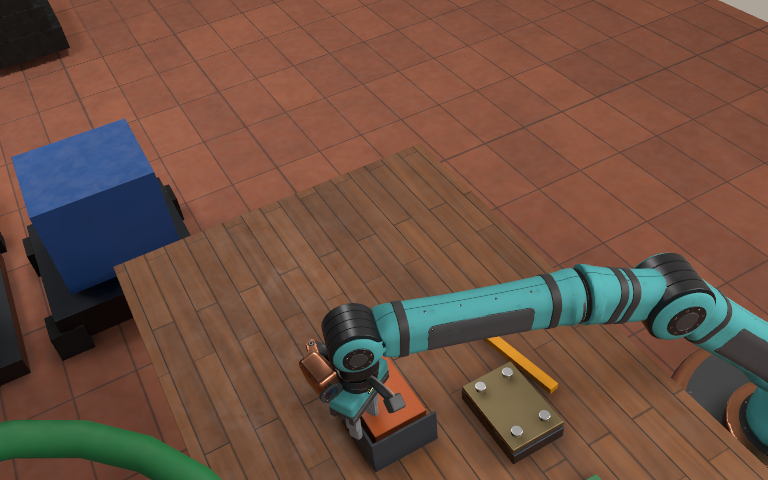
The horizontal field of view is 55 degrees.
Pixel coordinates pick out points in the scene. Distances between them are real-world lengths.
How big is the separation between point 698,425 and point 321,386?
0.691 meters

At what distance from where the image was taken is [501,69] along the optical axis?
12.651 feet

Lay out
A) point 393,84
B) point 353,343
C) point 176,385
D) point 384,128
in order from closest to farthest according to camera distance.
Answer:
point 353,343
point 176,385
point 384,128
point 393,84

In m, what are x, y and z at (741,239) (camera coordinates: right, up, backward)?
(1.367, 0.002, -2.819)

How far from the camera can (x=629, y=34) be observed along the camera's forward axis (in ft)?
13.155

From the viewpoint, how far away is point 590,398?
1.375 m

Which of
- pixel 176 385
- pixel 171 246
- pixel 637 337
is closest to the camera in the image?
pixel 176 385

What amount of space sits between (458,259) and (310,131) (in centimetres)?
206.9

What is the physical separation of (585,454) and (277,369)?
61.0 centimetres

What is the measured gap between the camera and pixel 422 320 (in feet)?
3.618

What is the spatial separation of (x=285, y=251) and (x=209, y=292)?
200 mm

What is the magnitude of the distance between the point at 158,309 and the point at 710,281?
78.09 inches

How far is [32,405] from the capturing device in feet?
8.278

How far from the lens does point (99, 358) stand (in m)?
2.651

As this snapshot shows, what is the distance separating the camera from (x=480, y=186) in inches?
125.05

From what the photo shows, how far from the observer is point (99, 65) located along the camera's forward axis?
13.939ft

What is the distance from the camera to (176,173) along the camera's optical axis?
3426 millimetres

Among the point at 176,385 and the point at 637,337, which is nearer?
the point at 176,385

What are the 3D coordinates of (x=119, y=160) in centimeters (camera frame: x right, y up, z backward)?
(-92.7, 27.9, -258.3)

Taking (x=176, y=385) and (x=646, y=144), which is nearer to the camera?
(x=176, y=385)

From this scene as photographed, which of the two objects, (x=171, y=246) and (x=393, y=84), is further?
(x=393, y=84)

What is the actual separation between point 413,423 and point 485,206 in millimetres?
686

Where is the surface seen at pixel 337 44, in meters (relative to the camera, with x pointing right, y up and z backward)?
(-0.265, 1.113, -4.197)
